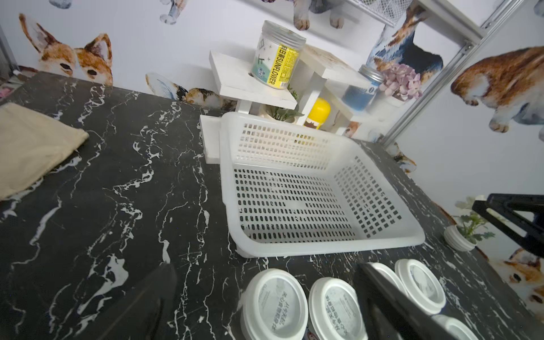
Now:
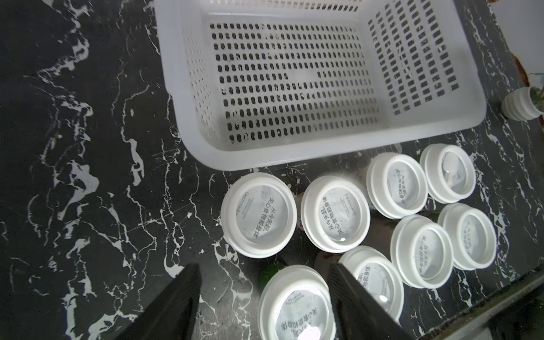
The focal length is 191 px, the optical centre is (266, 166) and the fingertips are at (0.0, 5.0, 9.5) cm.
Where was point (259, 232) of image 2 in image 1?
[276, 324]
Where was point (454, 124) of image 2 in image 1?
[407, 241]
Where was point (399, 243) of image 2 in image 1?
out of view
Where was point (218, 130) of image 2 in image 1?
[244, 231]
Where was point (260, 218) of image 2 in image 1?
[276, 311]
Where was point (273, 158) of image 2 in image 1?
[287, 251]
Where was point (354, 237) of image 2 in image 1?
[358, 338]
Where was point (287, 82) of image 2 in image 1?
[285, 208]
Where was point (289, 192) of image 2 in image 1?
[300, 286]
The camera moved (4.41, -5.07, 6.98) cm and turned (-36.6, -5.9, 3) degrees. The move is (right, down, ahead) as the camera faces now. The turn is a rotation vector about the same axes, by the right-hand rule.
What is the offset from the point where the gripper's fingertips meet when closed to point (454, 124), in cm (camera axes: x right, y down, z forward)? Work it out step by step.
In image 1: (407, 241)
Lens distortion: small, but non-square pixels can throw off triangulation
Depth ≈ 21.0 cm
Right of the camera ≈ 20.8 cm
Down from the camera ≈ -4.3 cm
Offset = (right, down, depth) − fingertips = (20.8, -4.3, 21.0) − (0.0, 5.0, 9.5) = (20.8, -9.3, 11.5) cm
Would the fingertips close on that exact spot? no
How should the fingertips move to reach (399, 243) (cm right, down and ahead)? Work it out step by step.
In image 1: out of view, so can't triangulate
Depth ≈ 20.4 cm
Right of the camera ≈ 14.3 cm
Down from the camera ≈ 7.8 cm
Offset = (right, down, depth) − fingertips = (14.3, 7.8, 20.4) − (0.0, 5.0, 9.5) = (14.3, 2.8, 10.9) cm
Would the fingertips close on that exact spot? no
